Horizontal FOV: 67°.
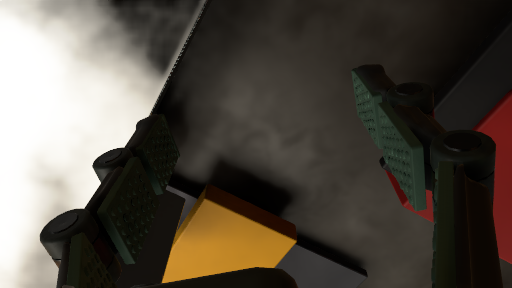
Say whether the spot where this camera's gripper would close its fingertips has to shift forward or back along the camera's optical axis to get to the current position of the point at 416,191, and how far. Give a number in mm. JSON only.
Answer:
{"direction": "back", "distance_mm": 54}

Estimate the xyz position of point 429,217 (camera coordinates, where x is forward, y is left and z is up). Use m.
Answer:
(0.260, -0.116, -0.049)

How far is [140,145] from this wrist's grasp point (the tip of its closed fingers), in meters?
0.052

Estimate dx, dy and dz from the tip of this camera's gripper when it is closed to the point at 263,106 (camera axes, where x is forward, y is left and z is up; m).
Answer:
(0.149, -0.004, 0.025)

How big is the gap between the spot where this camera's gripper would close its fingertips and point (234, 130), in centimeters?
16.1

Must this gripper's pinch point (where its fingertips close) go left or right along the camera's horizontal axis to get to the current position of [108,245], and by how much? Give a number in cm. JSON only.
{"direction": "left", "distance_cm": 5.1}

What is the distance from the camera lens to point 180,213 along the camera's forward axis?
277 mm

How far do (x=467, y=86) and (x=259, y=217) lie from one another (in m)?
0.188

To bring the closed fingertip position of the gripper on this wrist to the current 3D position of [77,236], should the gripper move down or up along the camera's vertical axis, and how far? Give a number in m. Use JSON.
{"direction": "down", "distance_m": 0.033}

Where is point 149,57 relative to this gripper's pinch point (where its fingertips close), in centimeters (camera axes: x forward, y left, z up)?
(6.9, 6.8, 4.7)

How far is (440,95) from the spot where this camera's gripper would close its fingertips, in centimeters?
12.1

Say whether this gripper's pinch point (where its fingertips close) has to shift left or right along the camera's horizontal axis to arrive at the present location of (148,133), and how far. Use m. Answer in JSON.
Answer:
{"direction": "left", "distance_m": 0.049}

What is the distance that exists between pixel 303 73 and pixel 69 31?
0.167m

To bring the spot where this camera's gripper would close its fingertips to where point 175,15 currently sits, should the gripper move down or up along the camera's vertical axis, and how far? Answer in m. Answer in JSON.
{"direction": "up", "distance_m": 0.069}

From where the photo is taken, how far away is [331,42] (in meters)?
0.294

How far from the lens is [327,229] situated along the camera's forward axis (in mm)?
384

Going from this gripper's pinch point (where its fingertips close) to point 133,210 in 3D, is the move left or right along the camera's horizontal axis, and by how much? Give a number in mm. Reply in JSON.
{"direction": "left", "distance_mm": 46}

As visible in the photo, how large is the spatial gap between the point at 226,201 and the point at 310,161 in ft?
0.272

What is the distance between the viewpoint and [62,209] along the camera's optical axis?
0.988ft

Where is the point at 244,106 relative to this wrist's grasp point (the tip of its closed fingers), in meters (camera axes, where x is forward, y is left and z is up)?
(0.149, 0.012, 0.025)
